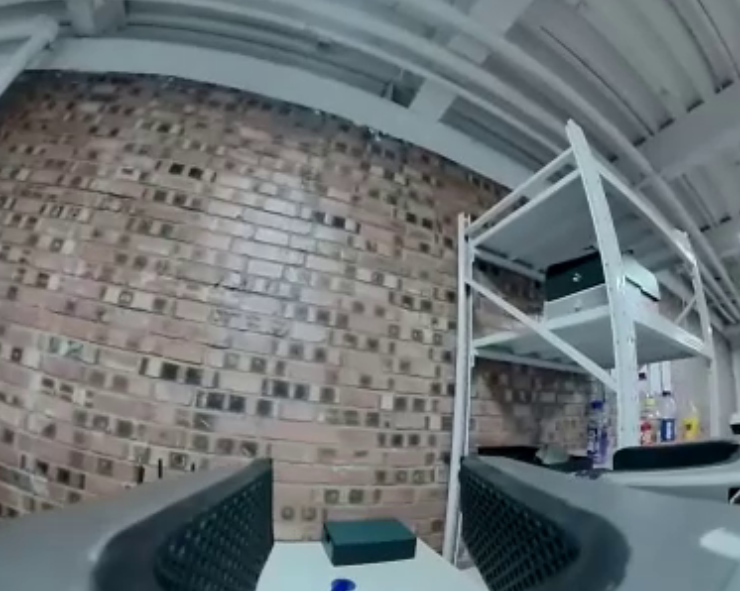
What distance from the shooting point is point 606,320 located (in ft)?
1.98

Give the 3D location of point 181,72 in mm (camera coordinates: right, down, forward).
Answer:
(-799, -968, 1005)

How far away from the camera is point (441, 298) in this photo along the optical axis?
1133 mm

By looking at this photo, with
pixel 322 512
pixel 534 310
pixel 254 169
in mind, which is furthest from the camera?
pixel 534 310

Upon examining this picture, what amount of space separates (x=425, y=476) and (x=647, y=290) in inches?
35.45

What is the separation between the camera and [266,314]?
87.8 centimetres

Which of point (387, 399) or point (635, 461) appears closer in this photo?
point (635, 461)

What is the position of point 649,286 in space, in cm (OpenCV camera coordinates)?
(80.6, -3.9, 67.9)

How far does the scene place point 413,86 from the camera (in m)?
1.61

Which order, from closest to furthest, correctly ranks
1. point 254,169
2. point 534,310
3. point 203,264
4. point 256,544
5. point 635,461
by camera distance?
point 256,544 → point 635,461 → point 203,264 → point 254,169 → point 534,310

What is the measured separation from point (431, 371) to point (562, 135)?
1430 mm

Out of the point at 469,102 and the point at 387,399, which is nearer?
the point at 387,399

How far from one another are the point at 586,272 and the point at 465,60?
3.467 ft

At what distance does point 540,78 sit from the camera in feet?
3.54

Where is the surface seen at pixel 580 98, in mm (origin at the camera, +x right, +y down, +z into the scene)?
(992, -961, 1122)

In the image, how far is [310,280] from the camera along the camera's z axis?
3.156 feet

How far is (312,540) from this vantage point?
2.323 ft

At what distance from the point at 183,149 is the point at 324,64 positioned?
111.1cm

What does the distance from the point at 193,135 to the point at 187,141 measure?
0.119 feet

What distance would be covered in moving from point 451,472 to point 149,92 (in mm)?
1847

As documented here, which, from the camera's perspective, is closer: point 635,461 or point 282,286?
point 635,461

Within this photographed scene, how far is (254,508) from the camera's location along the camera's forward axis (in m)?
0.07

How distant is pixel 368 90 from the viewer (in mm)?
1649
